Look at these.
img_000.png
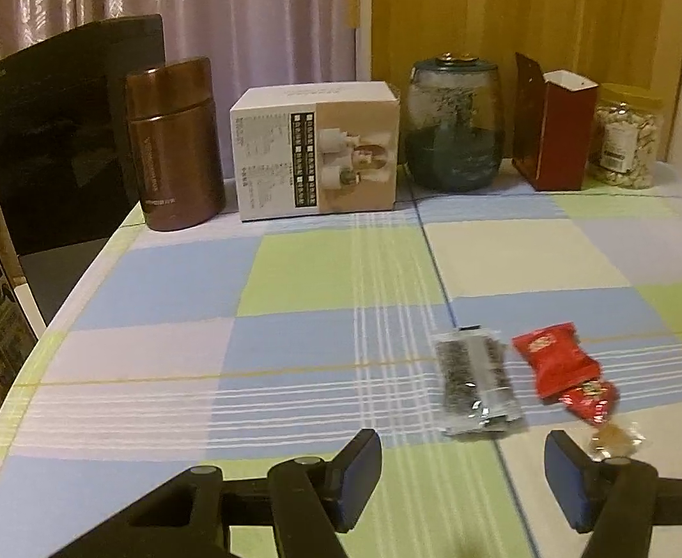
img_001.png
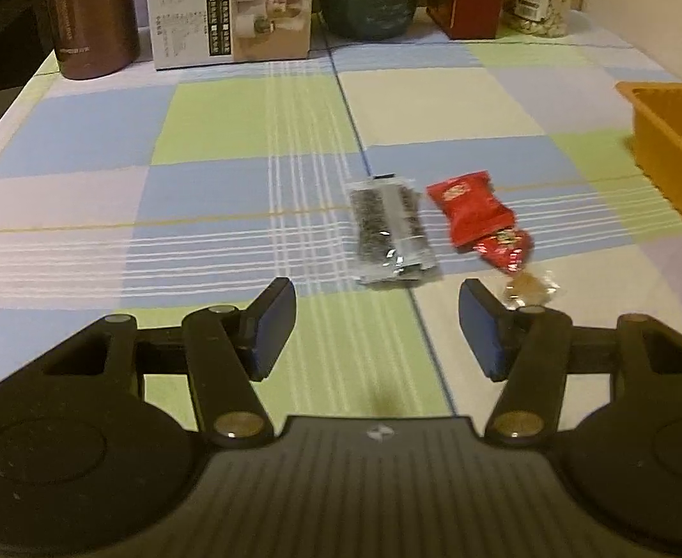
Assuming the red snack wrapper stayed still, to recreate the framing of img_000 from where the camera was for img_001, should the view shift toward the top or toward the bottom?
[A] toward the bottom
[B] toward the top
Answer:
B
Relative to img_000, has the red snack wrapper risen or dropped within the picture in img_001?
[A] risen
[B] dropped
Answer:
A
